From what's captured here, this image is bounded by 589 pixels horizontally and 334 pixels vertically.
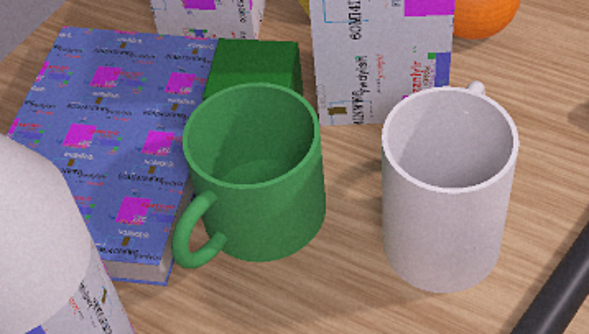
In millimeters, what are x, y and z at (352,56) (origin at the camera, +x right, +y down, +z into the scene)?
(39, -73, 579)

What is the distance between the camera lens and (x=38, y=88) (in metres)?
0.647

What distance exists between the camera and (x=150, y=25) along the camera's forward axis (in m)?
0.716

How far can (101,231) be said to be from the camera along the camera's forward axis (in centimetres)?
56.7

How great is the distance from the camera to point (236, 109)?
1.876ft

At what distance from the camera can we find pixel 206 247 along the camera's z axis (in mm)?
554

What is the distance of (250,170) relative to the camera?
0.614m

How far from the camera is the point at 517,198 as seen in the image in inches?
23.06

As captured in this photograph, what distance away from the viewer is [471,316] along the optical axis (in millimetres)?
537

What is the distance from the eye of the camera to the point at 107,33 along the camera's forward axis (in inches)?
26.61

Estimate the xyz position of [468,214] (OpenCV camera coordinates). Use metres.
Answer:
(0.096, 0.026, 0.481)
